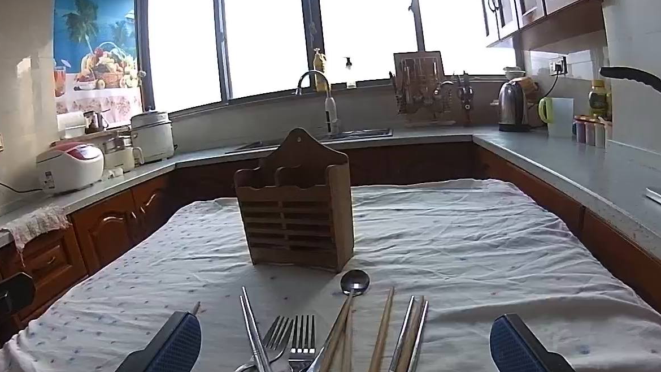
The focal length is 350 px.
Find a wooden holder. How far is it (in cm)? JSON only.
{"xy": [296, 196], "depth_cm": 44.1}
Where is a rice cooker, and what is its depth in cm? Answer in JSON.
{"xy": [70, 165], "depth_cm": 113.8}
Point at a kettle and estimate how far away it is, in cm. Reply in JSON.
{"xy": [513, 104], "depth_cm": 135.3}
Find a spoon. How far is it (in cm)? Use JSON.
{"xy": [356, 280], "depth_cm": 40.3}
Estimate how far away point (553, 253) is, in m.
0.408
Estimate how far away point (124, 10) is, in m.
1.857
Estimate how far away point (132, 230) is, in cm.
128.1
